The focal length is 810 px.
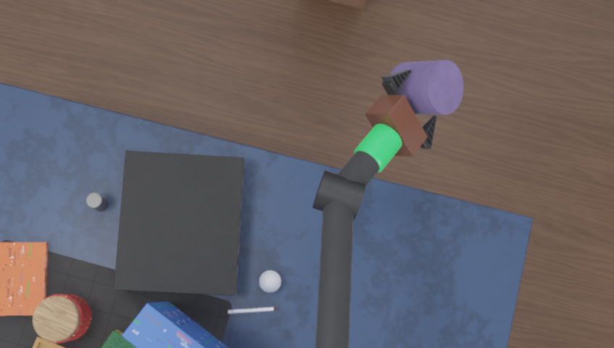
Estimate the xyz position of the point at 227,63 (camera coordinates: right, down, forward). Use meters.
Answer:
(-0.229, -0.318, 2.323)

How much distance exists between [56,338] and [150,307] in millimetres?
259

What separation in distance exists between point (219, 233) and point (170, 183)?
0.123 m

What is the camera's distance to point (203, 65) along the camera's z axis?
2318mm

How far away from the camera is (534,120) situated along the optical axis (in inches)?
92.62

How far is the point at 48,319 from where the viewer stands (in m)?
1.334

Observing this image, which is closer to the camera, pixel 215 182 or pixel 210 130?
pixel 215 182

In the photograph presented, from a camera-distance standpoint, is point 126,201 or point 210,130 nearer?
point 126,201

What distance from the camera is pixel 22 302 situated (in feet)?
4.661

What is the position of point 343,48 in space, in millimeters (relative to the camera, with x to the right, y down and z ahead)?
(107, -366, 2351)

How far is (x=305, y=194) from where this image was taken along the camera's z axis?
1.495m

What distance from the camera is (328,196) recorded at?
1084mm

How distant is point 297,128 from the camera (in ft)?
7.569

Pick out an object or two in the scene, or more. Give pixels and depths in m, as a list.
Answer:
- pencil (251, 310): 1.451 m
- ball (270, 281): 1.428 m
- cylinder (97, 201): 1.405 m
- mug (431, 86): 1.160 m

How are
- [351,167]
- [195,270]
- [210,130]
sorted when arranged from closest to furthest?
[351,167] → [195,270] → [210,130]

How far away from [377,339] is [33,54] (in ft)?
4.545

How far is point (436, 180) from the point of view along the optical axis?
230.8 cm

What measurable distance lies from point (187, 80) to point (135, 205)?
3.153 feet
